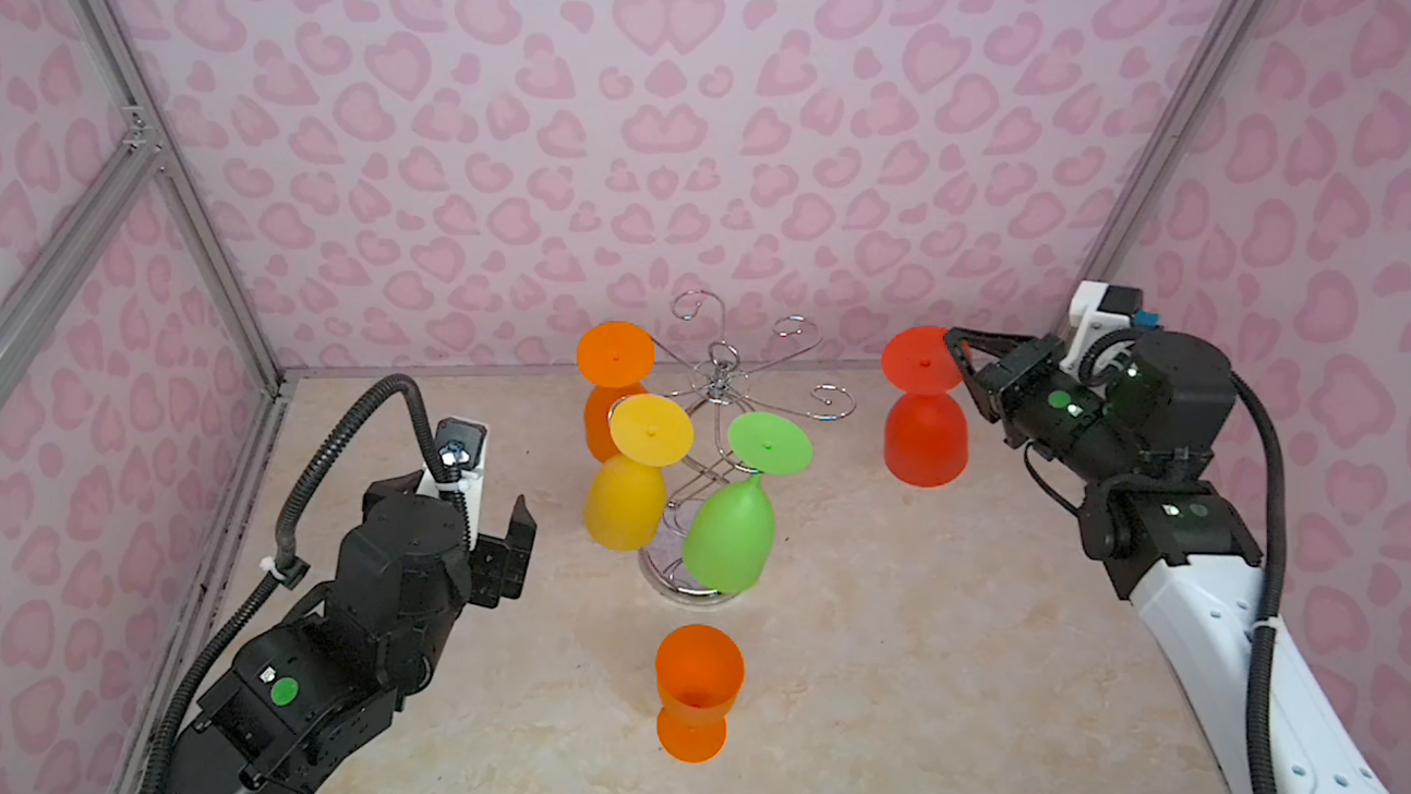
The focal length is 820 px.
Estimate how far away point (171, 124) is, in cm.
95.3
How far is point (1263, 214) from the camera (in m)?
0.866
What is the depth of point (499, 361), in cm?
125.4
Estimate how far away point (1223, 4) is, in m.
0.863
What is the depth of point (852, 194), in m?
1.050
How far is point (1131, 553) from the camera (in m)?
0.543
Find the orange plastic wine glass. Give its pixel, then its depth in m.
(697, 662), 0.776 m
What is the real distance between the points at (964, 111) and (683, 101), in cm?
33.3
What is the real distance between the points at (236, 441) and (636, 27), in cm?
79.1
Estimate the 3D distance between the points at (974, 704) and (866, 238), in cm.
59.7
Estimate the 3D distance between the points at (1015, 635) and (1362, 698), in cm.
30.0
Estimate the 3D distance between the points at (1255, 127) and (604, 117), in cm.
70.3
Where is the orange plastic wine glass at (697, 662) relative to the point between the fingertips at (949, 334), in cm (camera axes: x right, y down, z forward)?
-22.2, 30.7, 4.4
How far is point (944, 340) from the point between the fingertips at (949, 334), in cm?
0.7
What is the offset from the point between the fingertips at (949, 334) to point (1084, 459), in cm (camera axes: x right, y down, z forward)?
5.3, 10.9, -11.9
